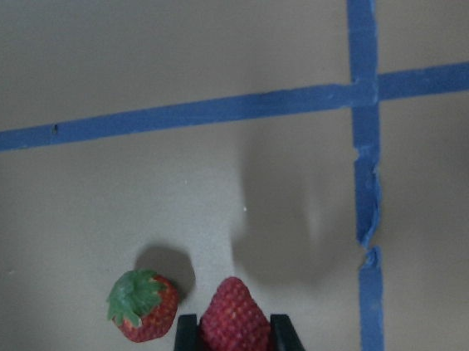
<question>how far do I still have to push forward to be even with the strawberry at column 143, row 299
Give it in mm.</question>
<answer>9 millimeters</answer>
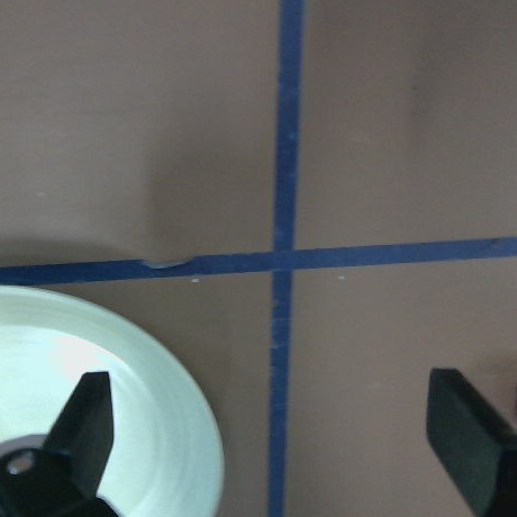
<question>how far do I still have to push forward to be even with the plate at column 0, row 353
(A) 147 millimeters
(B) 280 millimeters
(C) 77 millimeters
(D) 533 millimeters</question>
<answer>C</answer>
